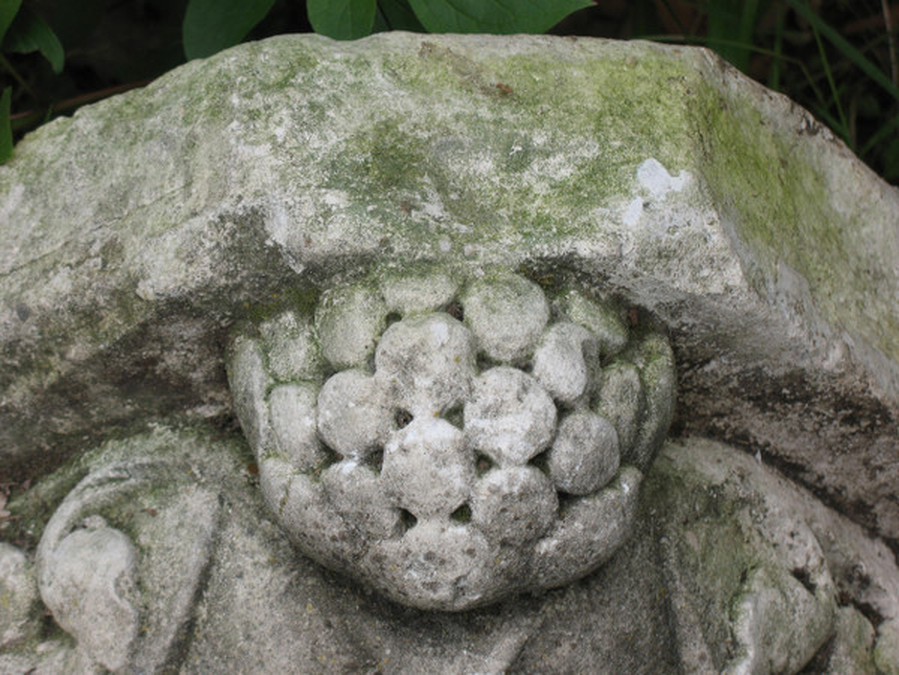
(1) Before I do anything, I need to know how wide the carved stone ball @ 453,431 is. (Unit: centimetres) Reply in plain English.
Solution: Looks like 12.0 cm.
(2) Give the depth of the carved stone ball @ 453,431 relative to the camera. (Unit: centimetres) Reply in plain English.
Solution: About 41.1 cm.
